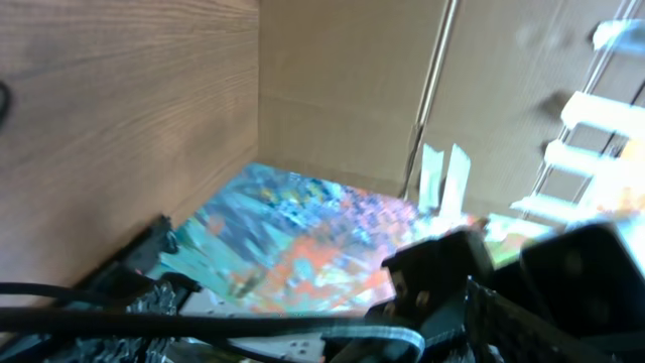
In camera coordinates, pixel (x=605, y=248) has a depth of 12.1 cm.
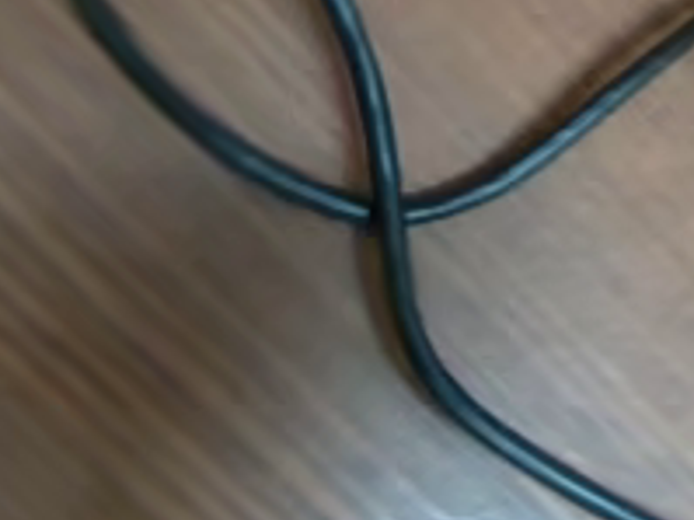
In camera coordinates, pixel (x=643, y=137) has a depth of 21.6 cm.
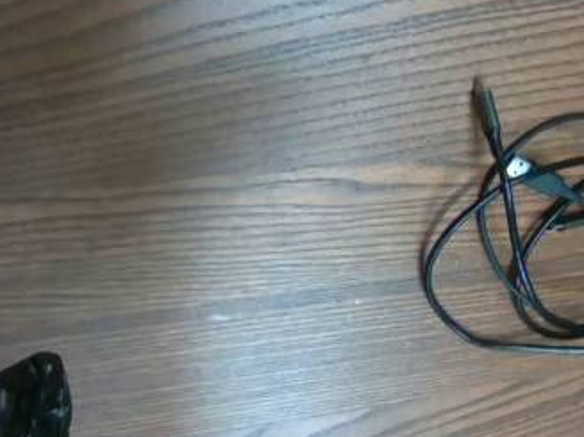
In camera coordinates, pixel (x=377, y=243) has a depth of 33.6 cm.
